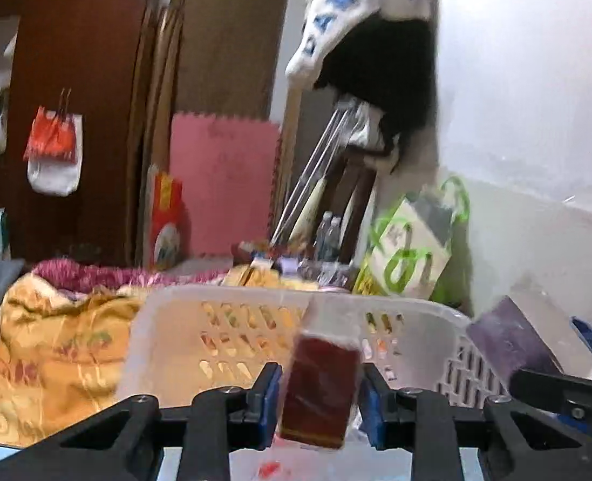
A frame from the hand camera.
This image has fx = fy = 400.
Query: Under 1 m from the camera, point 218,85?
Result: No.
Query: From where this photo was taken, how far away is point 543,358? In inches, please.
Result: About 6.0 in.
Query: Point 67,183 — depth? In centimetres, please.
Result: About 194.5 cm.
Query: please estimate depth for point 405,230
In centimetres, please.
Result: About 101.4 cm.
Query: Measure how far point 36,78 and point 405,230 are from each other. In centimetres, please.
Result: About 209.6 cm.
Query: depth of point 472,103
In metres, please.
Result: About 1.027 m.
